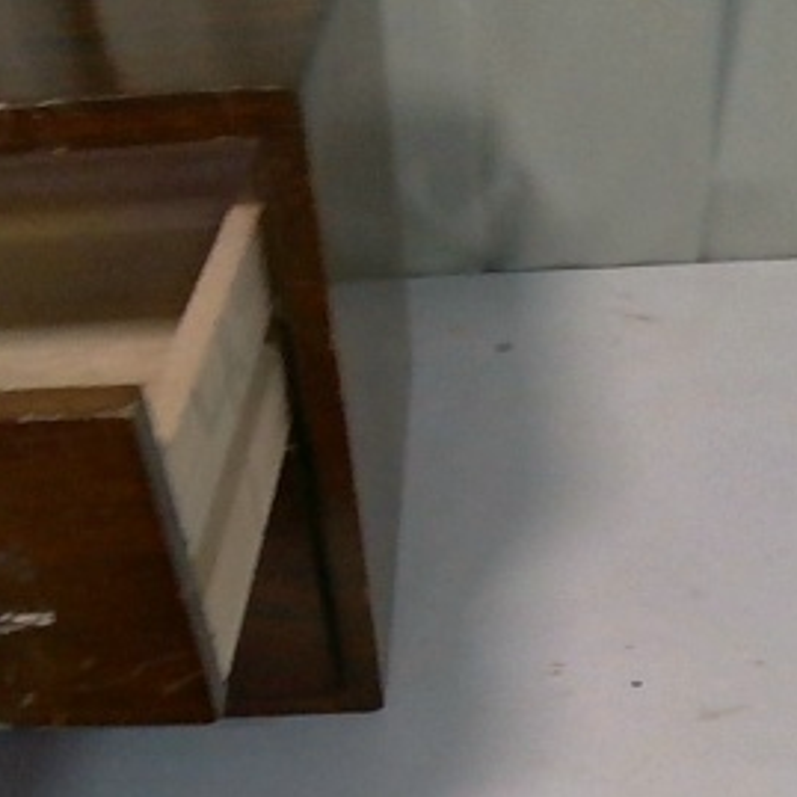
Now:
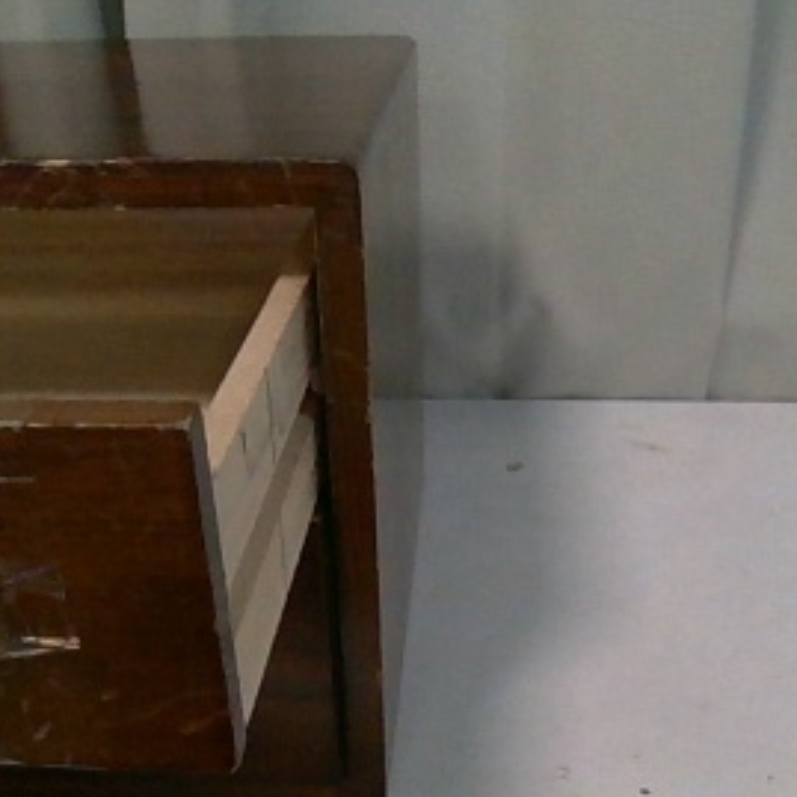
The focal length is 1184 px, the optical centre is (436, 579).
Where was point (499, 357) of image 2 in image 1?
[483, 229]
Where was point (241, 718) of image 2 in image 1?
[219, 672]
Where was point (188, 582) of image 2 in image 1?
[149, 558]
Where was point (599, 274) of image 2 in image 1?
[582, 139]
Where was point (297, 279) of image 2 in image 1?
[251, 209]
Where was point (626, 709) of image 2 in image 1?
[618, 599]
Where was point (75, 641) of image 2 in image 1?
[49, 616]
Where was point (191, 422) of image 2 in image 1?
[133, 407]
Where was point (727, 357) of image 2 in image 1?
[718, 217]
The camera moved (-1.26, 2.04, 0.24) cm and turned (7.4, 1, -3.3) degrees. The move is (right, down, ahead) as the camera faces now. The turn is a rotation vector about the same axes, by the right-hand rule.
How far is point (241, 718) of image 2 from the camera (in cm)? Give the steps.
In image 1: (219, 672)
Lens distortion: small
Without the rotation = (219, 672) rotated by (-7.4, -1, 3.3) degrees = (184, 815)
Shift in y = 815 − 718 = 97 px
Pixels from centre = 815 − 579 = 236 px
Depth = (focal length × move down − pixels from centre × move ahead) / shift = (1184 × 2.04 − 236 × 0.24) / 97 = (2415.36 − 56.64) / 97 = 2358.72 / 97 = 24.3 cm
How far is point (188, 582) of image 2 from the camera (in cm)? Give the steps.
In image 1: (149, 558)
Lens distortion: small
Without the rotation = (149, 558) rotated by (-7.4, -1, 3.3) degrees = (123, 694)
Shift in y = 694 − 582 = 112 px
Pixels from centre = 694 − 579 = 115 px
Depth = (focal length × move down − pixels from centre × move ahead) / shift = (1184 × 2.04 − 115 × 0.24) / 112 = (2415.36 − 27.6) / 112 = 2387.76 / 112 = 21.3 cm
